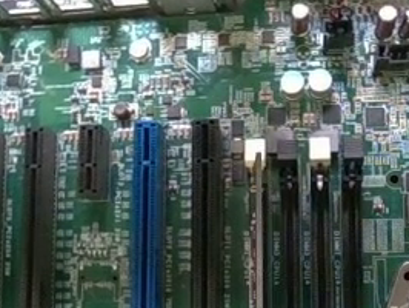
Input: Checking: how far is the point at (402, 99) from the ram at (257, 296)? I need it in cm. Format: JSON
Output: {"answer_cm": 8.3}
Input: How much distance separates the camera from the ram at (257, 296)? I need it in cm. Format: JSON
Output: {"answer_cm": 19.9}
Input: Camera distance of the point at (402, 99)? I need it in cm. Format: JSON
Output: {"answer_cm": 20.9}
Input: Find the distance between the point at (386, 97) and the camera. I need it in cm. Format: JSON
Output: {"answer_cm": 21.0}
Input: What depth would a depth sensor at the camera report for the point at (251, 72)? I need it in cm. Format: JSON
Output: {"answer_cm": 22.1}
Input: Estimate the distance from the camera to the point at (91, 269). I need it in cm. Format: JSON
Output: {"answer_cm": 21.5}
